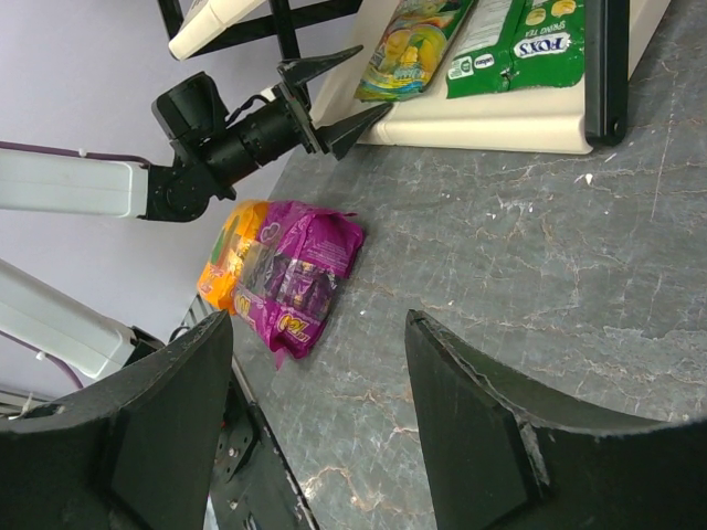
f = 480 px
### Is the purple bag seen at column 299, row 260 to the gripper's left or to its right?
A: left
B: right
A: left

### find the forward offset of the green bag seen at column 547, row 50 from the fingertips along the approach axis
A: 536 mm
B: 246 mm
B: 246 mm

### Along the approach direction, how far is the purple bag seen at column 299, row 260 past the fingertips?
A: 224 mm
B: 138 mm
A: 224 mm

